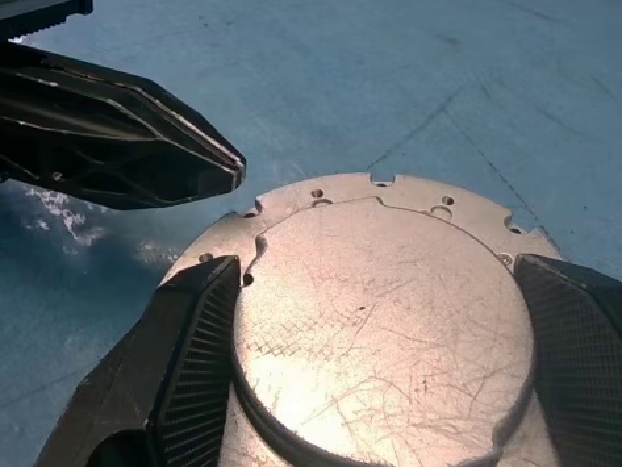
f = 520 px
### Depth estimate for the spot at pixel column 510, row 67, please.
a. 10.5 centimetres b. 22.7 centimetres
b. 22.7 centimetres

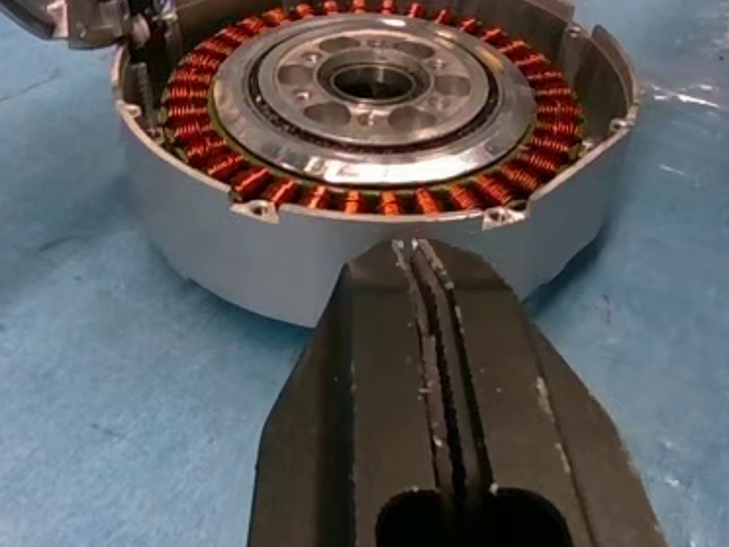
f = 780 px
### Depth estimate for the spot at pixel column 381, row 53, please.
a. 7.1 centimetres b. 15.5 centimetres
b. 15.5 centimetres

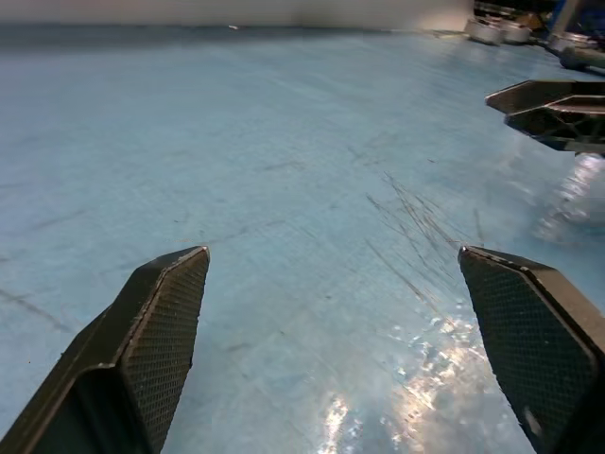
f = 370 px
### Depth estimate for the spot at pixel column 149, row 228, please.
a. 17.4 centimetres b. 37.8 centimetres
a. 17.4 centimetres

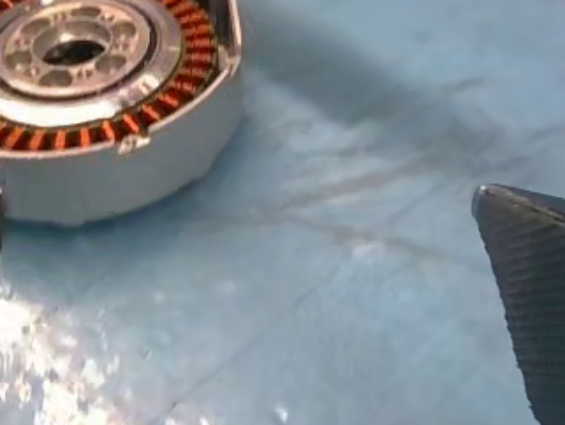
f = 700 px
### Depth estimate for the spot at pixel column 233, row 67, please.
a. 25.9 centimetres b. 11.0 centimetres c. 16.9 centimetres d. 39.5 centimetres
c. 16.9 centimetres

